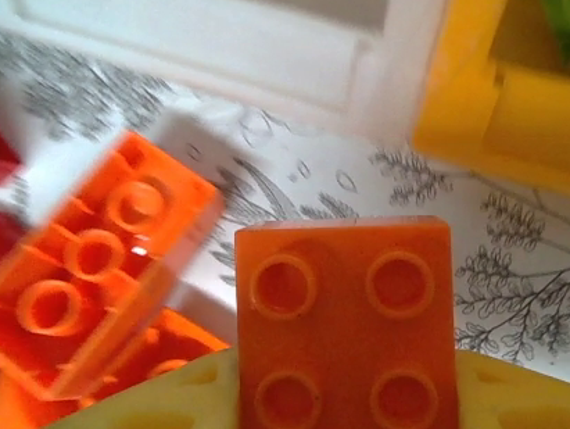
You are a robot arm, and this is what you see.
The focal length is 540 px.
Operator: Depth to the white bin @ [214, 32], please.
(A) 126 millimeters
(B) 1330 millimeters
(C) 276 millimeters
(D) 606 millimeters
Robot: (A) 126 millimeters
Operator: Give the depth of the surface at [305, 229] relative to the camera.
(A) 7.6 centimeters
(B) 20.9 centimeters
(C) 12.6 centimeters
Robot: (A) 7.6 centimeters
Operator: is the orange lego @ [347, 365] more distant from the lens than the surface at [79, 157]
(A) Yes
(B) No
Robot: (B) No
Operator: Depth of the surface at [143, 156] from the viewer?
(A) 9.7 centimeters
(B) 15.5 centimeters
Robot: (B) 15.5 centimeters
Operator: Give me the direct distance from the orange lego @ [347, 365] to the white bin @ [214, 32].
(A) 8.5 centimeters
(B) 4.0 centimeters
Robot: (A) 8.5 centimeters
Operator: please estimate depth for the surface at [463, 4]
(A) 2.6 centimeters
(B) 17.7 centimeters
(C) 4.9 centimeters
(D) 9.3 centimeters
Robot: (D) 9.3 centimeters
